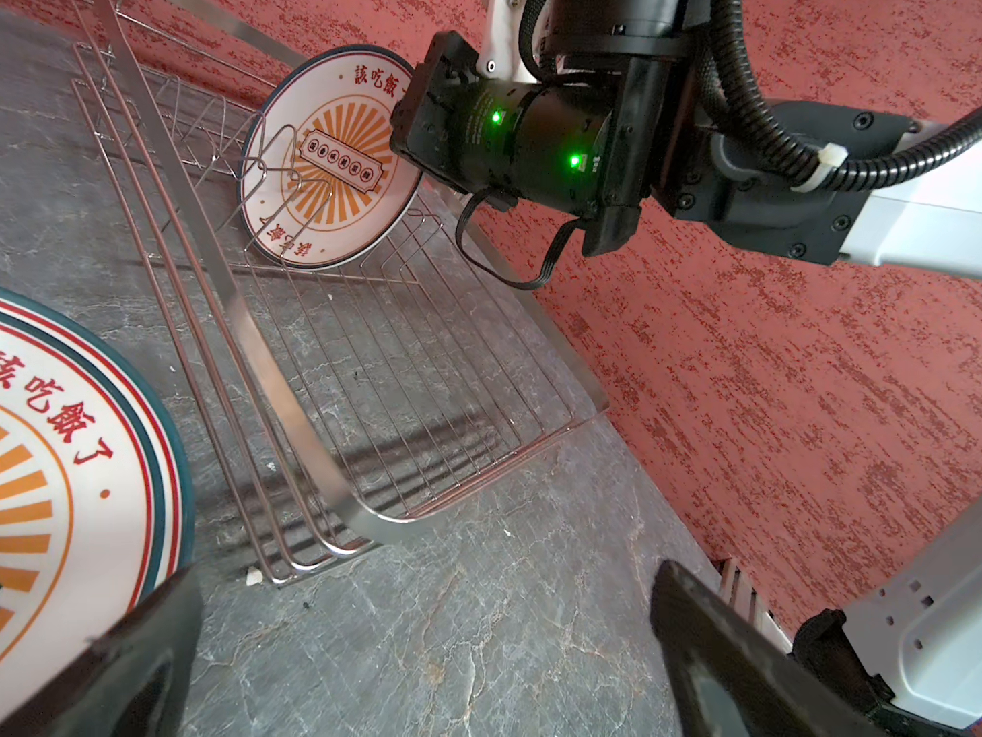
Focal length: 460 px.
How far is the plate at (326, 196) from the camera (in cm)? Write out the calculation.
Physical size ≈ 16.7 cm
Edge pixels: (318, 56), (338, 264)
Size in the image = √((338 - 318)² + (264 - 56)²) = 209 px
Depth = focal length · physical size / size in the image = 460 · 16.7 / 209 = 36.8 cm
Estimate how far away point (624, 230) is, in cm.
21.7
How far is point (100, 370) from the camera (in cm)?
21.0
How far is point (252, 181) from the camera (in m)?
0.374
